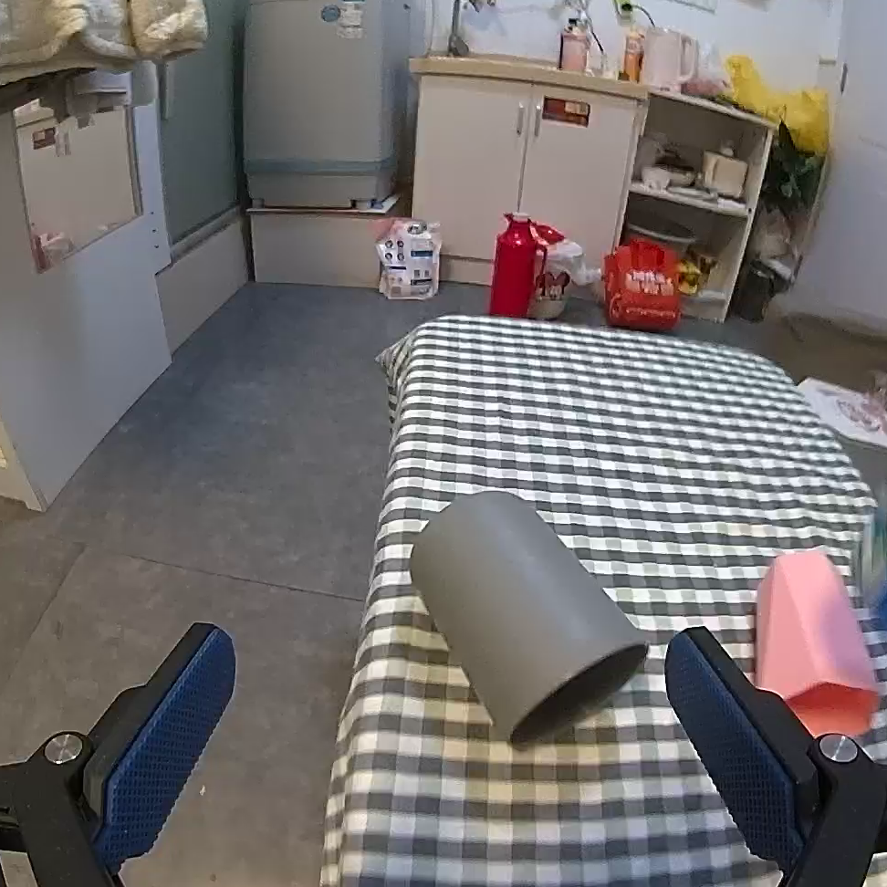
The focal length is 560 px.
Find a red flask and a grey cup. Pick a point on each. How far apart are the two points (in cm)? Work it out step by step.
Red flask: pixel (516, 266), depth ~ 151.1 cm
Grey cup: pixel (525, 613), depth ~ 21.1 cm
Offset across the image ~ 66.4 cm
Depth offset = 151.1 - 21.1 = 130.0 cm
Straight-line distance = sqrt(offset across the image**2 + depth offset**2) = sqrt(66.4**2 + 130.0**2) = 146.0 cm
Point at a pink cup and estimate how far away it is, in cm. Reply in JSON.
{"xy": [817, 641], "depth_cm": 21.0}
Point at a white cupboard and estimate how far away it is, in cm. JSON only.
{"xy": [41, 262], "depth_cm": 82.9}
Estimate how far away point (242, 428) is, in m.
1.224
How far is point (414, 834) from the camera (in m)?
0.198
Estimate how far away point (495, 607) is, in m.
0.217
